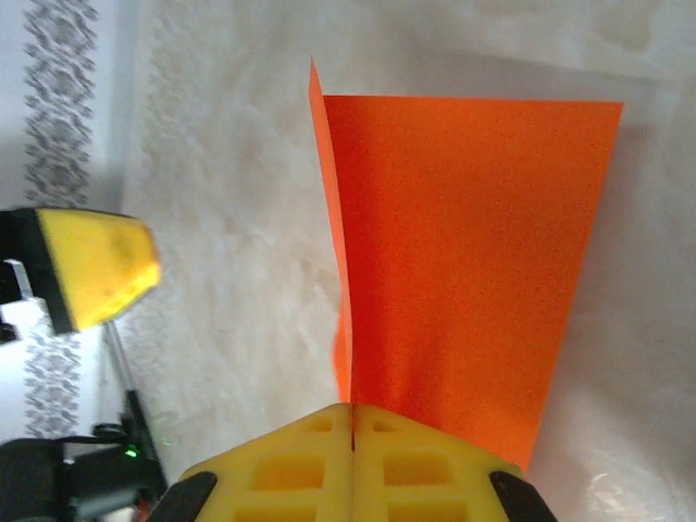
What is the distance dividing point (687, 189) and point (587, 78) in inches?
1.37

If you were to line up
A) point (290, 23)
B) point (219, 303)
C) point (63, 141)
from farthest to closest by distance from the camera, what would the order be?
point (63, 141) → point (219, 303) → point (290, 23)

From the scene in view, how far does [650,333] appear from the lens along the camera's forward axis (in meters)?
0.091

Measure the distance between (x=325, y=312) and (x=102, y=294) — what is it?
0.329 feet

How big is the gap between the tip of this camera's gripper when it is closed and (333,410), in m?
0.011

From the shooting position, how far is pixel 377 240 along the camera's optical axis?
0.112 m

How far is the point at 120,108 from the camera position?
576 millimetres

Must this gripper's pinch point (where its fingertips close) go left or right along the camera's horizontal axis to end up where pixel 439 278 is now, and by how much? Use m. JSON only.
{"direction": "right", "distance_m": 0.023}

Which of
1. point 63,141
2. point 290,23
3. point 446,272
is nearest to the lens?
point 446,272

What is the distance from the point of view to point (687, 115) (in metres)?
0.085

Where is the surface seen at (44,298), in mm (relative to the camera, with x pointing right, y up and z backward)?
(-145, -16, -201)

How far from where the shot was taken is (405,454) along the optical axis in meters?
0.071

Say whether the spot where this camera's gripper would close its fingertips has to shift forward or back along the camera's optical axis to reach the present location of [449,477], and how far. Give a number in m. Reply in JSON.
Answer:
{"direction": "back", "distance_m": 0.028}

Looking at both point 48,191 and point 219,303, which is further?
point 48,191

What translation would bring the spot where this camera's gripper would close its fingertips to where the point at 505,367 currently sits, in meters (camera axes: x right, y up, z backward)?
(0.039, 0.010, -0.014)

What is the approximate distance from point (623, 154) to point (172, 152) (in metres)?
0.368

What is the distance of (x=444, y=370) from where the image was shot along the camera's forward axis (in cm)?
11.2

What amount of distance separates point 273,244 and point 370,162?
0.126 m

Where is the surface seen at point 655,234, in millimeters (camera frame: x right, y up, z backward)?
(65, 7, -90)

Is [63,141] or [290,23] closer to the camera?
[290,23]

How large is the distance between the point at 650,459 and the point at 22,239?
25.1 centimetres

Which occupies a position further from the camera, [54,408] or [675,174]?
[54,408]

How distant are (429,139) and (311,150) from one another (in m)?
0.101

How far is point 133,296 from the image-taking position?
0.647 ft

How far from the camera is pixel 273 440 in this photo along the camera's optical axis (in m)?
0.073

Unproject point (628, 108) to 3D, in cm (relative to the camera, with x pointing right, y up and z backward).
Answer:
(6.2, 3.5, -9.4)

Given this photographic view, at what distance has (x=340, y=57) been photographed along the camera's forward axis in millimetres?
179
